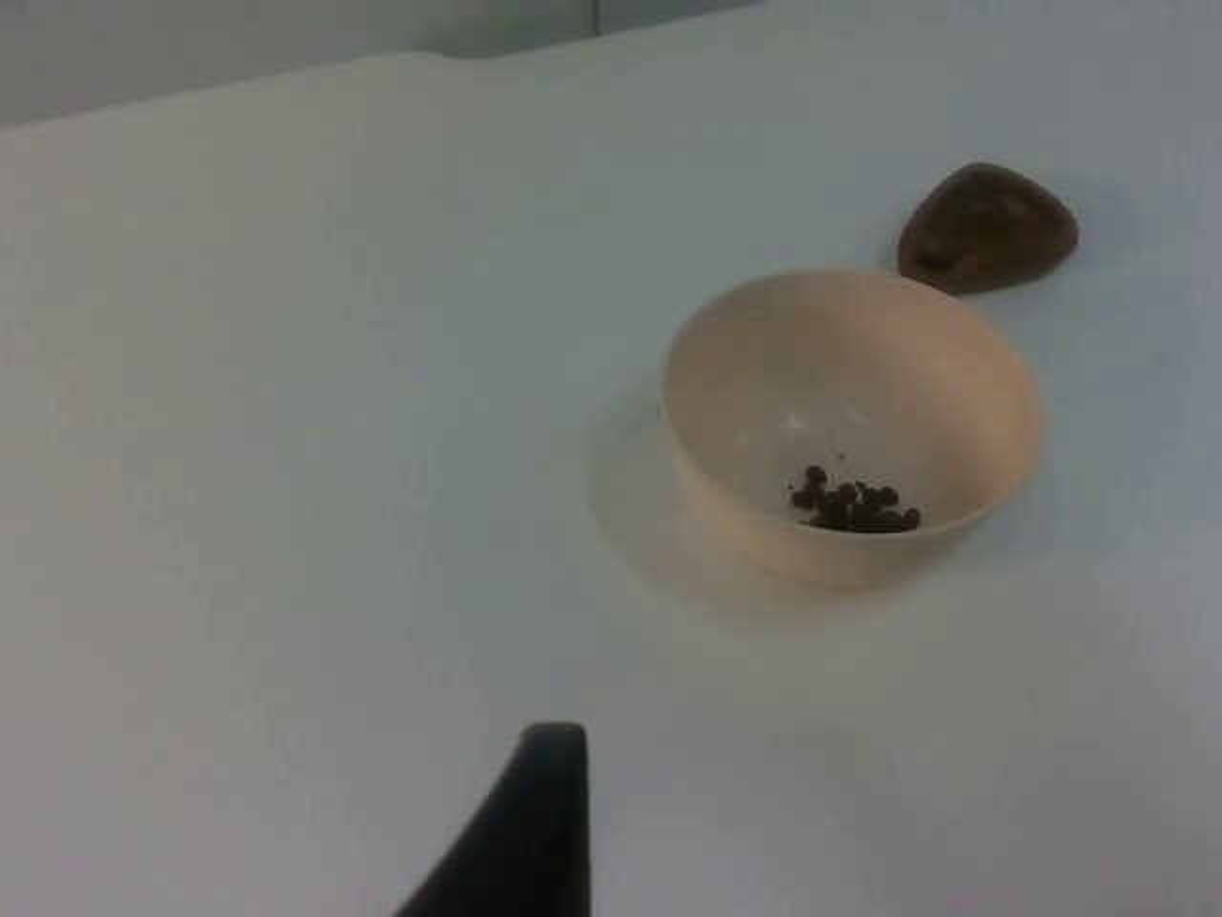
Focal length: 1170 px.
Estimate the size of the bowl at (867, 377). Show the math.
Physical size: about 14.0 cm
Edges: (671, 428), (1041, 428)
Size in pixels = 1041 - 671 = 370 px
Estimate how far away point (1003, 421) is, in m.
0.47
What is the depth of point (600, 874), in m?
0.40
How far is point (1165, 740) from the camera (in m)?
0.44
